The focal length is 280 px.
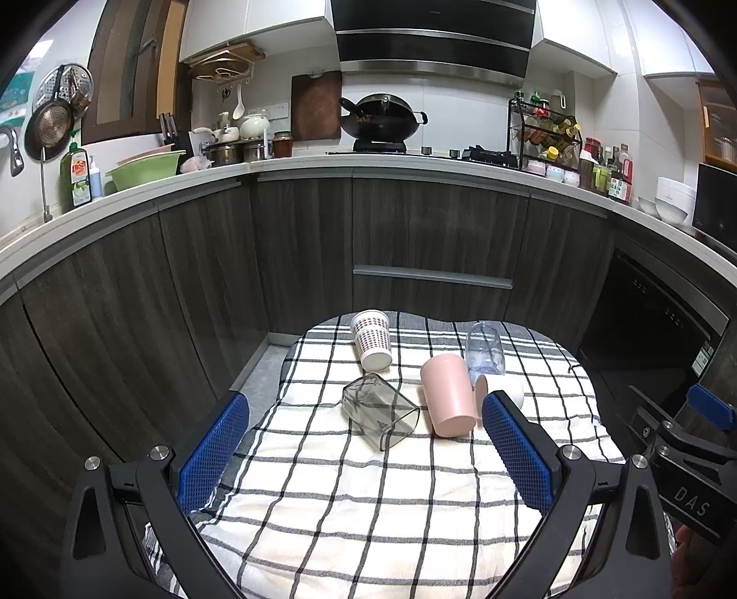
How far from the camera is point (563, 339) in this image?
1.004 metres

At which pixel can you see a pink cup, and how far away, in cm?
(446, 395), 35.5 cm

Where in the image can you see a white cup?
(511,388)

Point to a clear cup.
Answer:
[483, 348]

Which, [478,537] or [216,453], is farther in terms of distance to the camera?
[478,537]

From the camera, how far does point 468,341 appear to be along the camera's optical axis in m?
0.539

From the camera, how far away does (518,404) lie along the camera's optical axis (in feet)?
1.142

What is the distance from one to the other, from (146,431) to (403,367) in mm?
643

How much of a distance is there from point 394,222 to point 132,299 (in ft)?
2.606

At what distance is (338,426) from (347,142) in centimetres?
135.3

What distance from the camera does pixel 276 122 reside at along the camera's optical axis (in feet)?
3.989

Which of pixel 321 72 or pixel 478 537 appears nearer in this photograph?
pixel 478 537

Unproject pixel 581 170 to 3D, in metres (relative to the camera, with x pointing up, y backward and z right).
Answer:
(0.646, -0.879, 0.982)

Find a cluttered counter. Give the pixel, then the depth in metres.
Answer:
[414, 161], 0.768 metres

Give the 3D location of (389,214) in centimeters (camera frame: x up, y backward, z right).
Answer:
(32.4, -88.6, 8.0)

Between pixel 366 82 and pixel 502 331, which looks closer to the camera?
pixel 502 331

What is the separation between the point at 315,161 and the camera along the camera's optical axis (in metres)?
0.807

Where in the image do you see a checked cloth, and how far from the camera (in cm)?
[350, 502], 27.5 cm

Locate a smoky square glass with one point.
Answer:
[381, 411]

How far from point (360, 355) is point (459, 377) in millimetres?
168

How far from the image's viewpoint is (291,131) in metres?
1.235

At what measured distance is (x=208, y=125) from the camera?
1.137m

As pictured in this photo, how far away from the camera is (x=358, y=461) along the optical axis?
32.6cm
